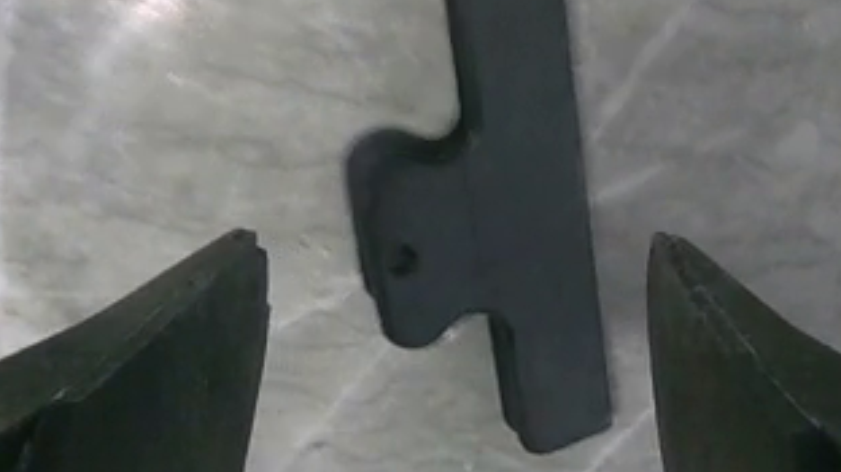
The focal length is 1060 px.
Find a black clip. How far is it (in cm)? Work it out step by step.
Position in the image: (475, 217)
Edges: (353, 215), (586, 188)
Apparent size = √((586 − 353)² + (215 − 188)²) = 235 px
Physical size ≈ 4.4 cm
Depth = focal length × physical size ÷ apparent size = 1060 × 4.4 ÷ 235 = 19.8 cm
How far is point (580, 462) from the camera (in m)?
0.222
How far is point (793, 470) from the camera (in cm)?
7.5
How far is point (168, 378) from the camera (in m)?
0.103
